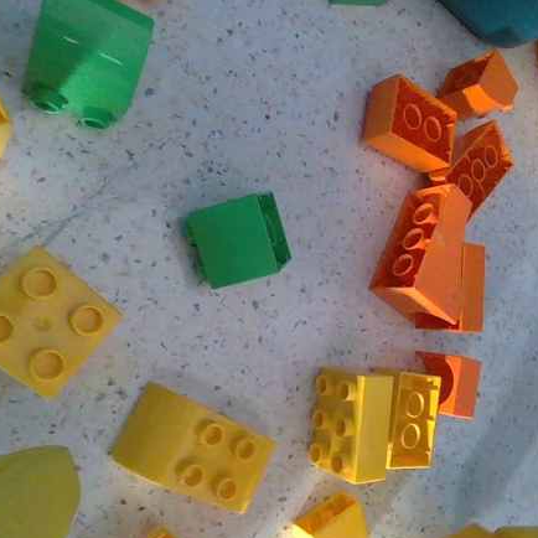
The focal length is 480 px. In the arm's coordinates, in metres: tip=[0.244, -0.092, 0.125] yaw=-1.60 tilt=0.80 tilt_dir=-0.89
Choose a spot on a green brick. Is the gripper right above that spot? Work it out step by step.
Green brick: at (89, 48)
Going straight down, the gripper lands at: (129, 388)
Offset right in the picture ≈ -0.022 m
Offset up in the picture ≈ 0.112 m
Picture right, in the arm's axes = (cos(yaw), sin(yaw)) = (cos(-1.60), sin(-1.60)) = (-0.029, -1.000)
Picture up, in the arm's axes = (-sin(yaw), cos(yaw)) = (1.000, -0.029)
Move = offset right × picture right + offset up × picture up = -0.022 × (-0.029, -1.000) + 0.112 × (1.000, -0.029) = (0.113, 0.019) m
New position = tip + move = (0.244, -0.092) + (0.113, 0.019) = (0.357, -0.073) m
Length of the move = √(0.113² + 0.019²) = 0.115 m
Lined up (within 0.02 m)? 0.115 ≥ 0.02, so no
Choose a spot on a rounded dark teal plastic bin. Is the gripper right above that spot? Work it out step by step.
Rounded dark teal plastic bin: at (502, 22)
Going straight down, the gripper lands at: (129, 388)
Offset right in the picture ≈ 0.203 m
Offset up in the picture ≈ 0.198 m
Picture right, in the arm's axes = (cos(yaw), sin(yaw)) = (cos(-1.60), sin(-1.60)) = (-0.029, -1.000)
Picture up, in the arm's axes = (-sin(yaw), cos(yaw)) = (1.000, -0.029)
Move = offset right × picture right + offset up × picture up = 0.203 × (-0.029, -1.000) + 0.198 × (1.000, -0.029) = (0.192, -0.209) m
New position = tip + move = (0.244, -0.092) + (0.192, -0.209) = (0.436, -0.301) m
Length of the move = √(0.192² + (-0.209)²) = 0.284 m
Lined up (within 0.02 m)? 0.284 ≥ 0.02, so no
